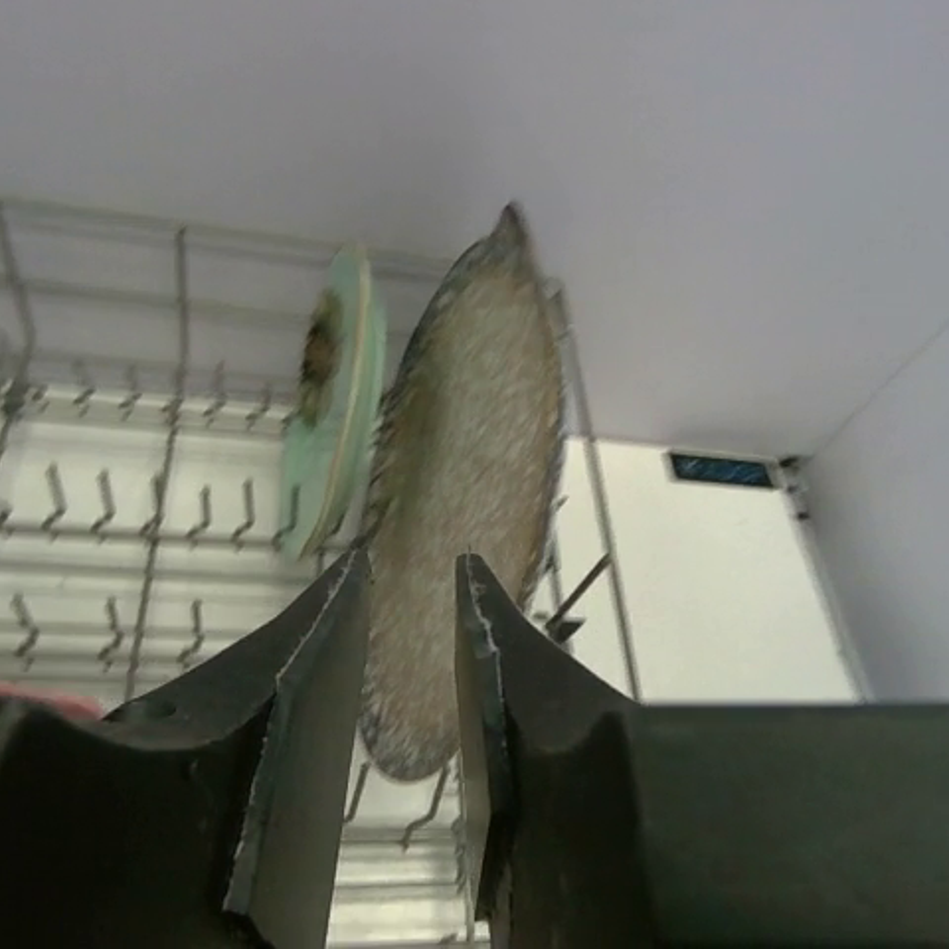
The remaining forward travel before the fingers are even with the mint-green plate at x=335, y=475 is 168 millimeters.
